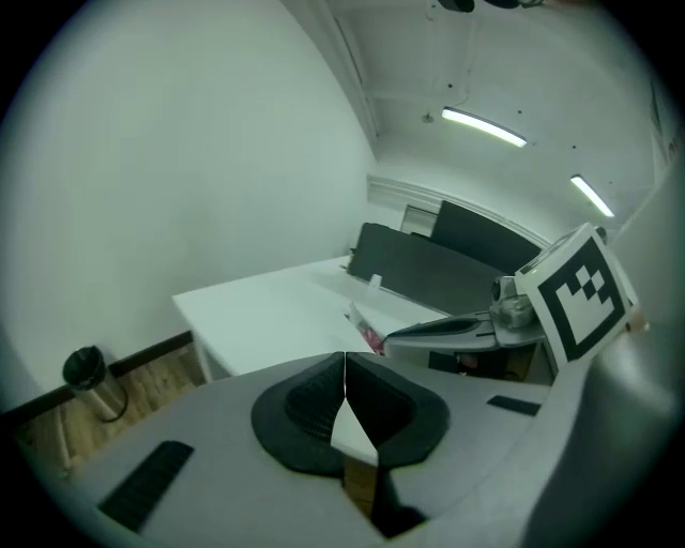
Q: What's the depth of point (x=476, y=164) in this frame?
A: Estimated at 228 cm.
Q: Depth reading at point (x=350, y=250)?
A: I'd say 335 cm.
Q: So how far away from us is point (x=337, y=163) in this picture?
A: About 185 cm.
